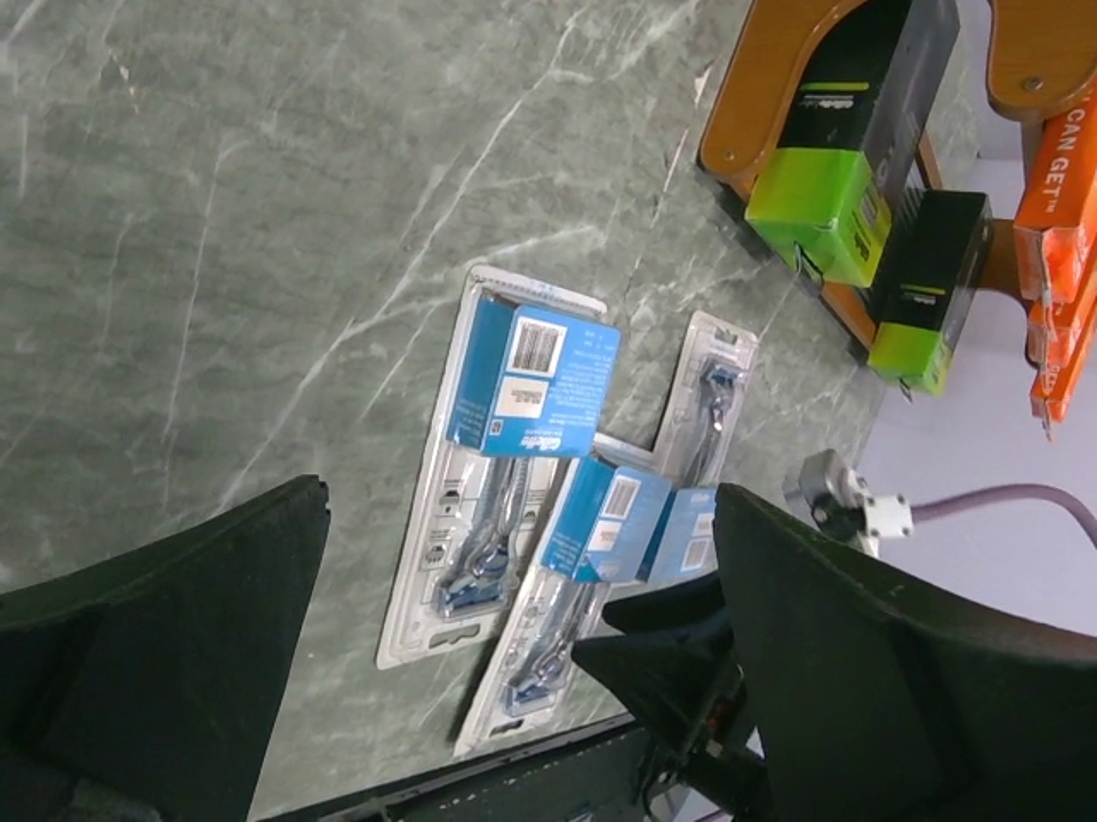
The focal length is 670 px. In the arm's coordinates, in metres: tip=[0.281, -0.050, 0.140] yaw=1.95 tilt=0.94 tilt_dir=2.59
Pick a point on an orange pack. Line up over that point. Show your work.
Orange pack: pixel (1056, 214)
Where the gripper would land: (250, 369)
Offset right in the picture ≈ 0.278 m
Offset up in the picture ≈ 0.049 m
Picture right, in the arm's axes = (cos(yaw), sin(yaw)) = (cos(1.95), sin(1.95)) = (-0.370, 0.929)
Picture up, in the arm's axes = (-sin(yaw), cos(yaw)) = (-0.929, -0.370)
Move = offset right × picture right + offset up × picture up = 0.278 × (-0.370, 0.929) + 0.049 × (-0.929, -0.370) = (-0.148, 0.240) m
Target = tip + move = (0.281, -0.050) + (-0.148, 0.240) = (0.133, 0.190) m
Distance to move = √((-0.148)² + 0.240²) = 0.282 m
Lined up already (within 0.02 m)? 0.282 ≥ 0.02, so no
